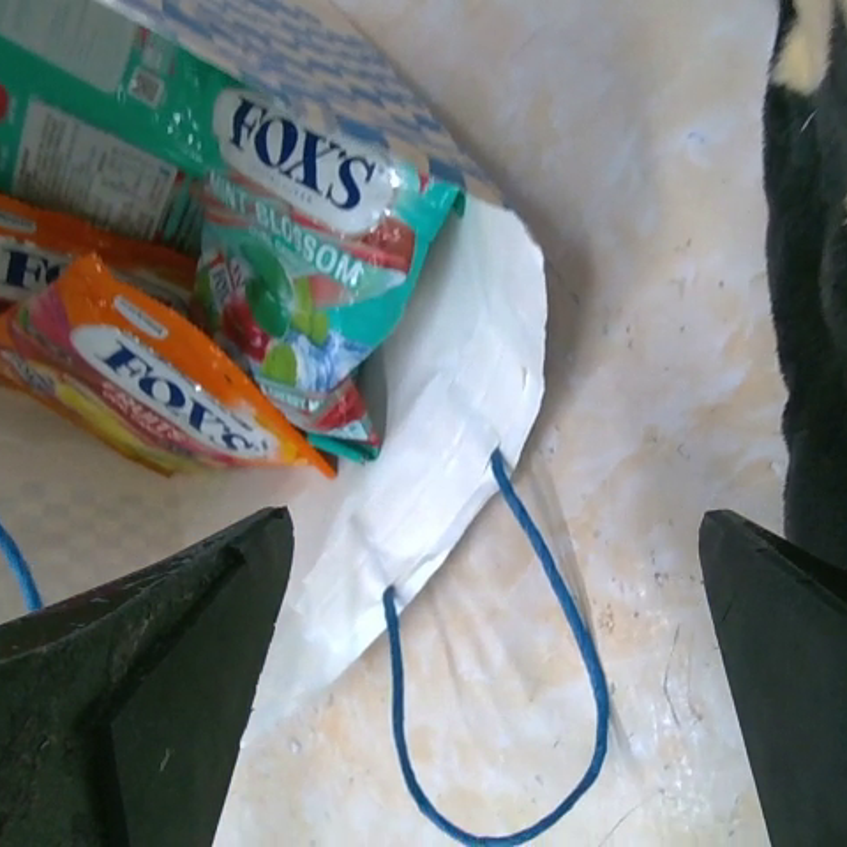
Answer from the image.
If this photo were mirrored left-to-right, would the teal packet located at (x=302, y=265) appear on the left or right of the orange packet located at (x=134, y=362)?
left

Hand placement for shoving the orange packet located at (x=134, y=362) away from the gripper: left or right side of it, from the camera's view?
right

